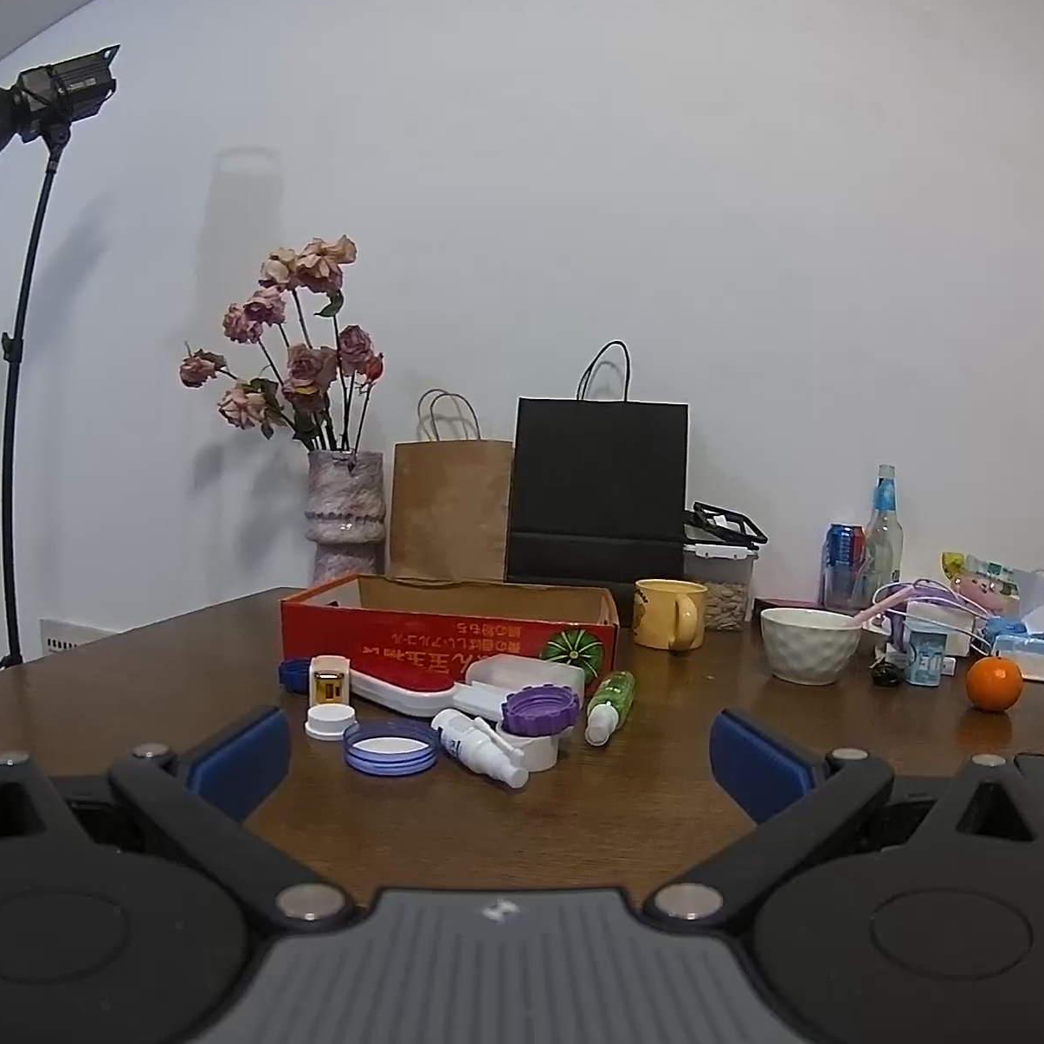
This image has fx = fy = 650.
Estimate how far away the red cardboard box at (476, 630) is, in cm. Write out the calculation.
Actual span ≈ 32.3 cm
Opposite edges: (282, 620), (616, 638)
Span in pixels = √((616 - 282)² + (638 - 620)²) = 334 px
Distance = focal length · actual span / span in pixels = 650 · 32.3 / 334 = 62.9 cm
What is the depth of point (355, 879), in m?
0.288
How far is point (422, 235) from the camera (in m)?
1.038
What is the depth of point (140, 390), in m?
1.186
